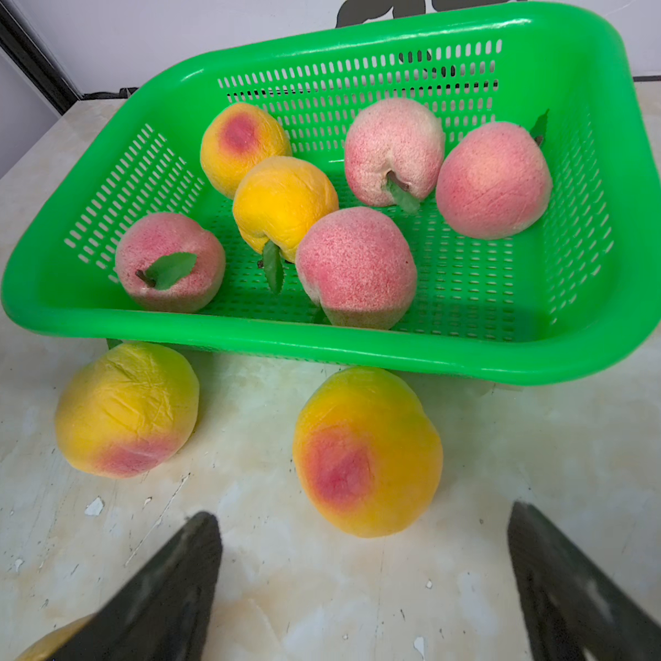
**Question:** Which way and how far, horizontally and vertically, to line the fingers up with the pink peach at (x=355, y=263), in centimetres?
**Answer:** Left: 0.7 centimetres, then up: 1.9 centimetres

**Question:** Please check if the fingers are aligned to the yellow peach at (x=366, y=434) within 1.7 centimetres.
**Answer:** No

**Question:** What's the lateral misalignment of the green basket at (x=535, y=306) relative to the jaws, in centimetres?
**Answer:** Right: 11.5 centimetres

